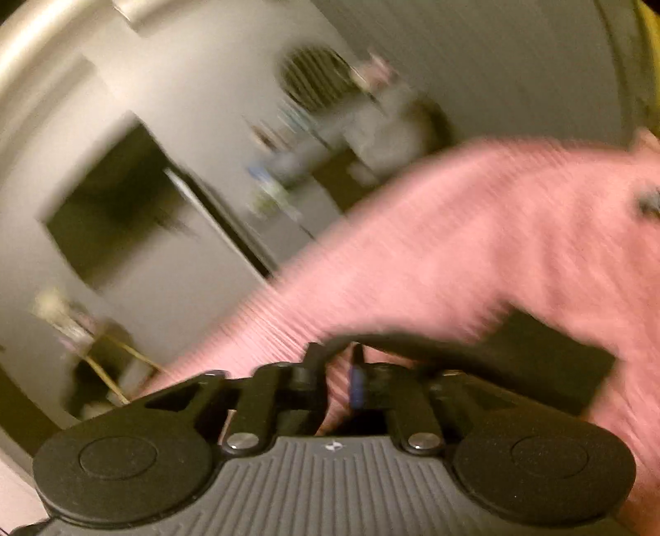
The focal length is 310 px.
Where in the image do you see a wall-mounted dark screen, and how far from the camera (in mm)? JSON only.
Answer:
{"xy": [111, 215], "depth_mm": 1529}

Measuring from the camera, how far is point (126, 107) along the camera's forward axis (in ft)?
4.514

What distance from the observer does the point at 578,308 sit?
206mm

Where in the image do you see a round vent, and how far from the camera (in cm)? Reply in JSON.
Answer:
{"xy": [317, 78], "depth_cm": 165.8}

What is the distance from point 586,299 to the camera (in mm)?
204

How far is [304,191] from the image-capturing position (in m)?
1.497

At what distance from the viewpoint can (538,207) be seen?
0.329 m

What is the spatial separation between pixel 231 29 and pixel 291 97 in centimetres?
66.4

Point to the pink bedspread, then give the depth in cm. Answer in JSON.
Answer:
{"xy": [474, 247], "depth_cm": 35.7}

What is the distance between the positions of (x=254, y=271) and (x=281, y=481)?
1721mm

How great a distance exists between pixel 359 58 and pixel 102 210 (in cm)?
192.4

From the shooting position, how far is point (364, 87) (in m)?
1.629

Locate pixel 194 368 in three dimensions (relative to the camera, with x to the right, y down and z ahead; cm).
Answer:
(-27.9, 17.6, 56.0)

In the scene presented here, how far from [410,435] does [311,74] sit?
2.073 meters

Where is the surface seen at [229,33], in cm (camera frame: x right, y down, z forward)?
(-66.3, -156.3, 141.4)

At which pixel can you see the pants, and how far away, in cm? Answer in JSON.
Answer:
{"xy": [536, 351], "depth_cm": 20.9}

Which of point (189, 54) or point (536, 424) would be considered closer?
point (536, 424)

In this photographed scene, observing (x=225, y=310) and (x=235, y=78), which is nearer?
(x=235, y=78)

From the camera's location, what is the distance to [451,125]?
1489mm

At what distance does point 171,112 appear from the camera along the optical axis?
58.19 inches
